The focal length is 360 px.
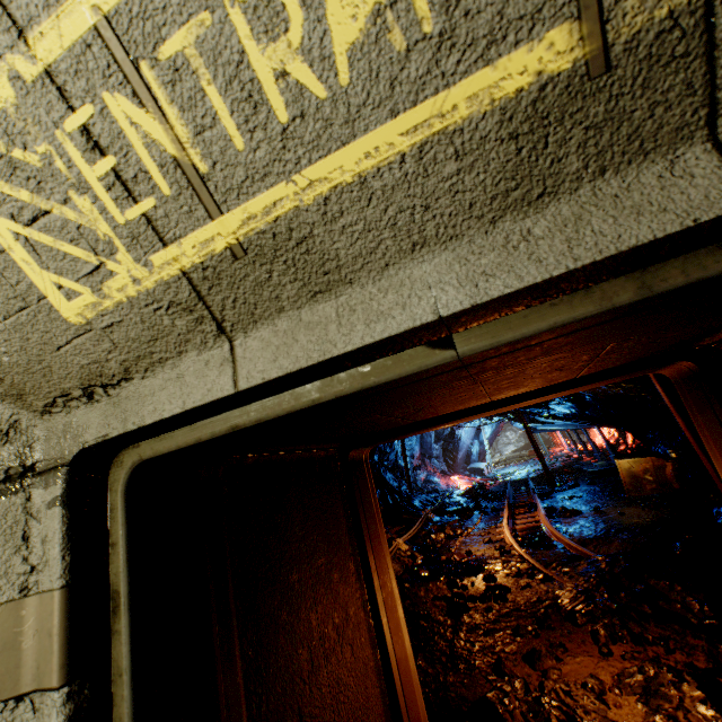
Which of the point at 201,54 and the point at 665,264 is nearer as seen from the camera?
the point at 201,54

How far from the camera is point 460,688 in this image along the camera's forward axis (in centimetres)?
338

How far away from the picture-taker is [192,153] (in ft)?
1.96

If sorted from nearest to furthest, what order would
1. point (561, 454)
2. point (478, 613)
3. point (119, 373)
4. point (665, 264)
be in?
1. point (665, 264)
2. point (119, 373)
3. point (478, 613)
4. point (561, 454)

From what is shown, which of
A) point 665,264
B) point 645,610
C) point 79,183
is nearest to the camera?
point 665,264

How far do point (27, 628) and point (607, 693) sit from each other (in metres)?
4.06

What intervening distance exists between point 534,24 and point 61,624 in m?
1.39

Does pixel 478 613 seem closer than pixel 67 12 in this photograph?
No

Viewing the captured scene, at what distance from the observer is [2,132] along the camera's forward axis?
2.04 feet

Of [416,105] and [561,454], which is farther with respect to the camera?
[561,454]

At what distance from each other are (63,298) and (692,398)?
260 centimetres

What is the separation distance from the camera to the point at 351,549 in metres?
2.06

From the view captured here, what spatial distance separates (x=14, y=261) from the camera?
2.43 ft

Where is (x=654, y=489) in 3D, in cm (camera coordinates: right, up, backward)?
(716, -312, -880)

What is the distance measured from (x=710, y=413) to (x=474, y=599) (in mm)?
4615

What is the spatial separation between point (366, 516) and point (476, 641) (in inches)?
124

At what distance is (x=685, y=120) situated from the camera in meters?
0.49

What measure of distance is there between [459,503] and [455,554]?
257 inches

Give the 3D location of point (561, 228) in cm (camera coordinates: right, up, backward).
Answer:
(31, 20, -56)

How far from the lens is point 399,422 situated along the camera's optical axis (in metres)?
1.95

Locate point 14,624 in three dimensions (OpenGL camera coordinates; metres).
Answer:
(-0.78, -0.60, -0.82)

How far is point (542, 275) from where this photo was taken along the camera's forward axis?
55cm

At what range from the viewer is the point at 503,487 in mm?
15922
